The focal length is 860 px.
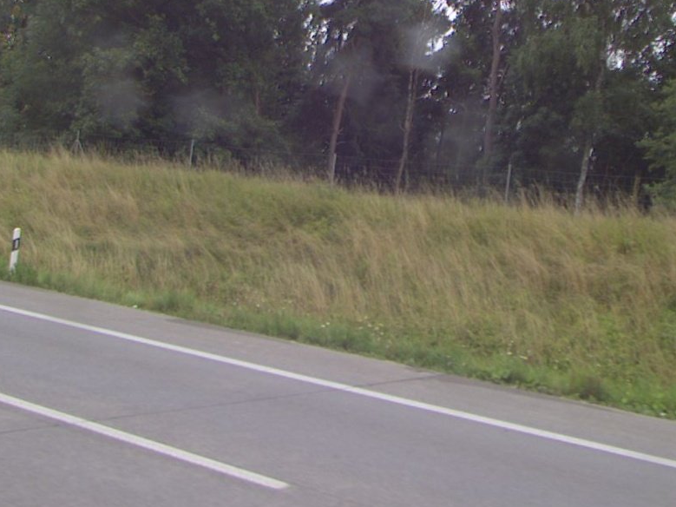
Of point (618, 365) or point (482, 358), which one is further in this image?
point (618, 365)

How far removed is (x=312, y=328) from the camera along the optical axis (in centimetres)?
1441

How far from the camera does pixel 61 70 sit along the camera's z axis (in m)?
37.8

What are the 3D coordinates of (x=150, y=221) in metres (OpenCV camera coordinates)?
(-5.15, -0.85, 23.55)

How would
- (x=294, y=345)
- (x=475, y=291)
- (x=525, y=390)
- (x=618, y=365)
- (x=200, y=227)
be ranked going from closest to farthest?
(x=525, y=390)
(x=294, y=345)
(x=618, y=365)
(x=475, y=291)
(x=200, y=227)

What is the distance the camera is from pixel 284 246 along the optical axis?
2045cm

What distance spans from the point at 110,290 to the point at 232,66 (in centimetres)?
2290

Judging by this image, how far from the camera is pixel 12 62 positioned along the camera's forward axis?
39857mm

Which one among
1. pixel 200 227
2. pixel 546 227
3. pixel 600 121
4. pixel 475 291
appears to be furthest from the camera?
pixel 600 121

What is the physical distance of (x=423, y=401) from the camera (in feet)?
31.0

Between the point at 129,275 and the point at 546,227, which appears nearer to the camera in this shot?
the point at 546,227

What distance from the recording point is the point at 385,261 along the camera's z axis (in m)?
19.1

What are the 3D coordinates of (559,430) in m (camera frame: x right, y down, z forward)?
(2.27, 1.74, 8.82)

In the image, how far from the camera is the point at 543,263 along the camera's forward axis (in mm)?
18285

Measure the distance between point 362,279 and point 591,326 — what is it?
5.43m

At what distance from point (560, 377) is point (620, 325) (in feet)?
11.8

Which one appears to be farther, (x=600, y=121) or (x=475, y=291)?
(x=600, y=121)

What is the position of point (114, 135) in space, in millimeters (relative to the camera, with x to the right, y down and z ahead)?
(-9400, -4752, 35814)

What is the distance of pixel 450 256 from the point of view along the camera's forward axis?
1910 centimetres

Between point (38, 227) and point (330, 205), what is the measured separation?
833 cm

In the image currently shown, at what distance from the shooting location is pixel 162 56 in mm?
37704

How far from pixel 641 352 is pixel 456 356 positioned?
3.91 meters

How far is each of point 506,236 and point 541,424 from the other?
1078 cm
